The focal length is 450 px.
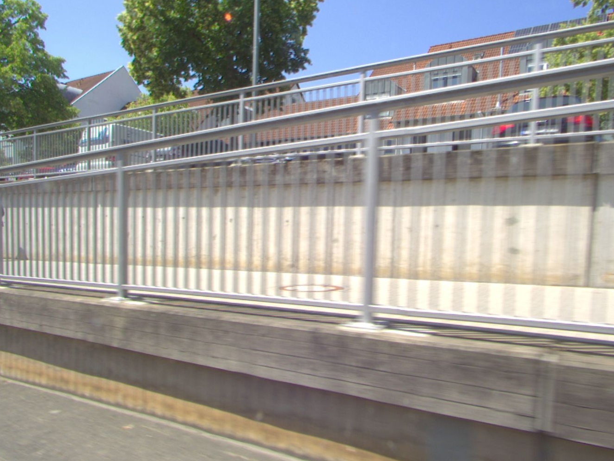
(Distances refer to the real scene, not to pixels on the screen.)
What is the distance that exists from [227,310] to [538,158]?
4030mm

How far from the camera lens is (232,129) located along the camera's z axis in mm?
3224

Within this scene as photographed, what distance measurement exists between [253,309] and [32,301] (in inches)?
97.8

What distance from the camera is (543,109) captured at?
6.75ft

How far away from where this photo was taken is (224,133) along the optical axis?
3306 millimetres

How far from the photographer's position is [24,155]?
12.5 m

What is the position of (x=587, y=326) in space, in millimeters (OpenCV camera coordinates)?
(1773, 580, 2767)

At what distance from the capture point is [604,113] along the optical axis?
6.59 feet

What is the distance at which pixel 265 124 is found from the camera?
3.10 meters

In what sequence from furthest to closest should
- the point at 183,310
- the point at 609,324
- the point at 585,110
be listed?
the point at 183,310
the point at 609,324
the point at 585,110

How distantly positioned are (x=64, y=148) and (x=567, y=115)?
11.8 meters

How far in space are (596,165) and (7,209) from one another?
259 inches

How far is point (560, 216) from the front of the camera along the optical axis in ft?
17.1

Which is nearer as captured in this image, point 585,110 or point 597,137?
point 585,110

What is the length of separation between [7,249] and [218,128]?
3.52 metres

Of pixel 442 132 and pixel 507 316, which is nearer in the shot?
pixel 442 132

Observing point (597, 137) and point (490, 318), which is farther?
point (597, 137)

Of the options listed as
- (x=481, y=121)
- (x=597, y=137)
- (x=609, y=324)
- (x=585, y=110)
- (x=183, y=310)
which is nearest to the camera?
(x=585, y=110)

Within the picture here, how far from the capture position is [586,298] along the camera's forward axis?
426 cm

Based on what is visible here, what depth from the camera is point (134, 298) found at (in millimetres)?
4135

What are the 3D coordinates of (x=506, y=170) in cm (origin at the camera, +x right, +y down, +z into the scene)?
(242, -70, 545)

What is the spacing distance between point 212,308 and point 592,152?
439cm

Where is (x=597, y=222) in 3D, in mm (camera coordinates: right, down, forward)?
(3290, -91, 5006)
